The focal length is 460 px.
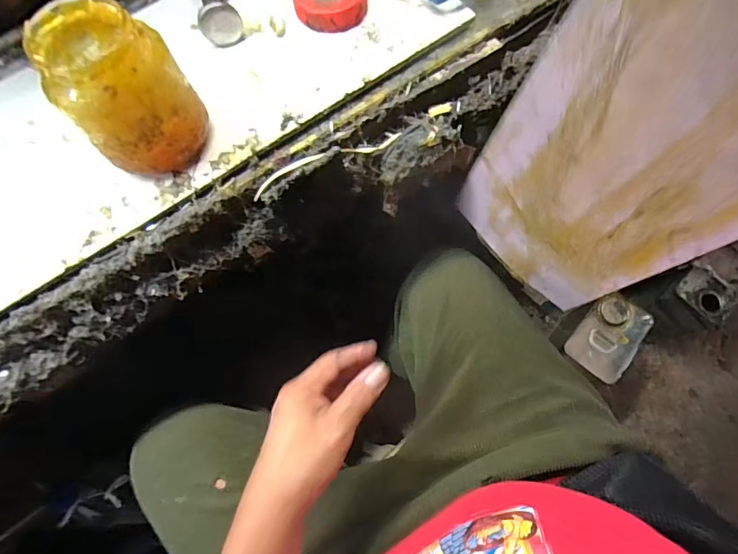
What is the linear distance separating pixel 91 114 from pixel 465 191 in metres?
0.336

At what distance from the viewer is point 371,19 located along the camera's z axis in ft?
1.400

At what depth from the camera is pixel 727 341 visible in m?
0.949

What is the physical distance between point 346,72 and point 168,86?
14.7 centimetres

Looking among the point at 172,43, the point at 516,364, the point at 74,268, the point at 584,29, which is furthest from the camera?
the point at 516,364

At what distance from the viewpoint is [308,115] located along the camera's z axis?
15.68 inches

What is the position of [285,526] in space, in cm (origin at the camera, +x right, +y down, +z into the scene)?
(-5.5, 17.1, 32.1)

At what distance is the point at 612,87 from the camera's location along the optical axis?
10.84 inches

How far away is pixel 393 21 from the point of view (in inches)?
16.65

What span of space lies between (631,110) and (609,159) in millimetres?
43

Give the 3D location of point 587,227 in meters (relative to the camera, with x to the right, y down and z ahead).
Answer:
(0.187, -0.043, 0.377)

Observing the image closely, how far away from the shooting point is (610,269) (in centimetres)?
39.0

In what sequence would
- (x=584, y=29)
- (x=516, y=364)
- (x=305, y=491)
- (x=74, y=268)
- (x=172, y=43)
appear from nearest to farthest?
(x=584, y=29), (x=305, y=491), (x=74, y=268), (x=172, y=43), (x=516, y=364)

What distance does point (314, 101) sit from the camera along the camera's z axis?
0.402 m

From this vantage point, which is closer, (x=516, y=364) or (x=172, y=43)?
(x=172, y=43)

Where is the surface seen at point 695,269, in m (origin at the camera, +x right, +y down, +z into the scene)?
(0.589, -0.013, 0.771)

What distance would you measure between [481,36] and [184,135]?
0.905ft

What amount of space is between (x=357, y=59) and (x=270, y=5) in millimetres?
102

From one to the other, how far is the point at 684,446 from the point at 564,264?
0.760 metres

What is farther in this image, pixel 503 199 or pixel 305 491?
pixel 503 199

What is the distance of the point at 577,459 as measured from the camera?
0.398 metres

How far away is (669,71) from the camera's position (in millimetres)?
242

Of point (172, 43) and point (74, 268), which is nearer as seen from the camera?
point (74, 268)
